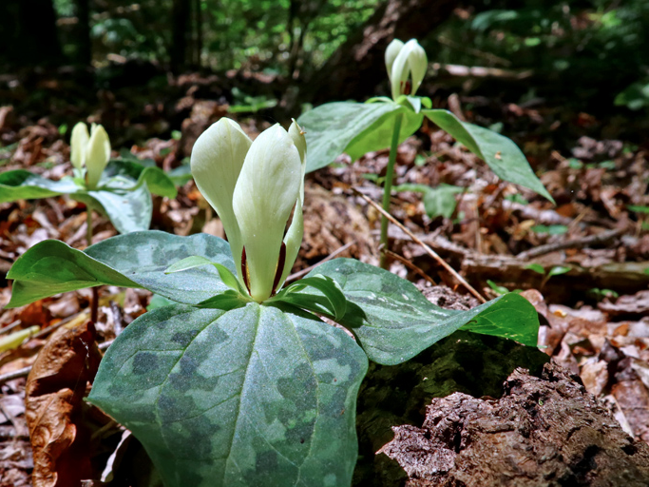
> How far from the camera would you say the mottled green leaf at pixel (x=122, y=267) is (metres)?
0.261 metres.
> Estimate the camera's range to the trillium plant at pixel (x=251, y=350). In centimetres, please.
21.5 centimetres.
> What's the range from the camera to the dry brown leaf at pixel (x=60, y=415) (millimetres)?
291 millimetres.
